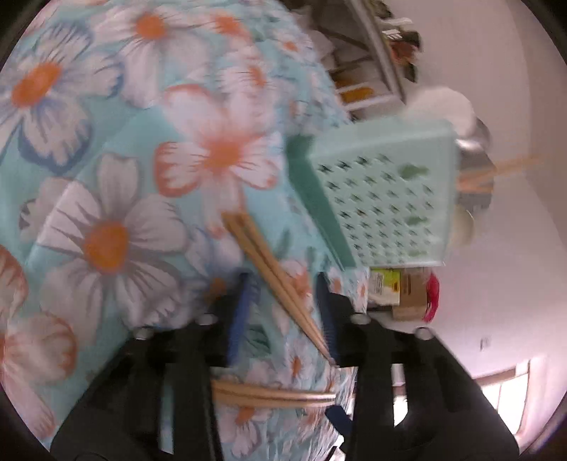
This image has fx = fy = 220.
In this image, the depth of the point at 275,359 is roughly 0.124 meters.
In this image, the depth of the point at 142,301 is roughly 0.061 meters.
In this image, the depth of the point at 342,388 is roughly 0.245 meters.
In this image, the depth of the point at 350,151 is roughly 0.154 meters.
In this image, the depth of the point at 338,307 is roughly 0.089 meters.
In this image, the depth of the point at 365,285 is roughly 0.354 meters.
